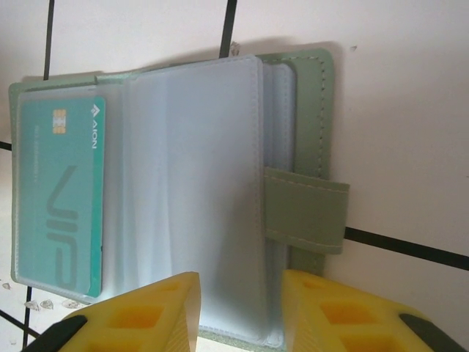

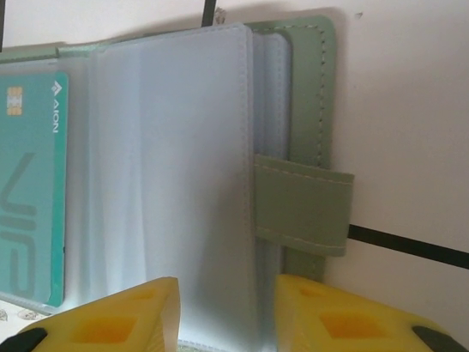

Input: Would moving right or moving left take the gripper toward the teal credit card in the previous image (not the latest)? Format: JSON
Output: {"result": "left"}
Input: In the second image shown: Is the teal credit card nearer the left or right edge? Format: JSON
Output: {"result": "left"}
